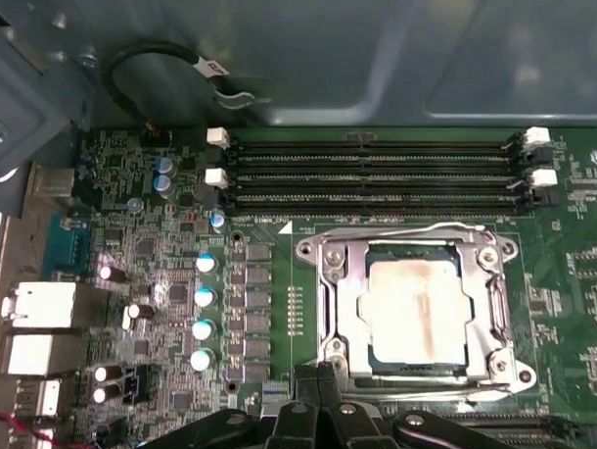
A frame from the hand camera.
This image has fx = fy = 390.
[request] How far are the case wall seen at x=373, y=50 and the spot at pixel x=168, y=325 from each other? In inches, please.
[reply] 6 in or so.
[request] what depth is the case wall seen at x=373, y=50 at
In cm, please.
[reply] 15 cm or so.
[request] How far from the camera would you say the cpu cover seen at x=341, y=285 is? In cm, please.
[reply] About 17 cm.
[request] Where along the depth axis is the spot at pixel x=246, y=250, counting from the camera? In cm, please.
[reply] That's 17 cm.
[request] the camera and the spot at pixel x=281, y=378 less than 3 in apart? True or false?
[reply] False.
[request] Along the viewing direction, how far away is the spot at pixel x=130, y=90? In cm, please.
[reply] That's 16 cm.
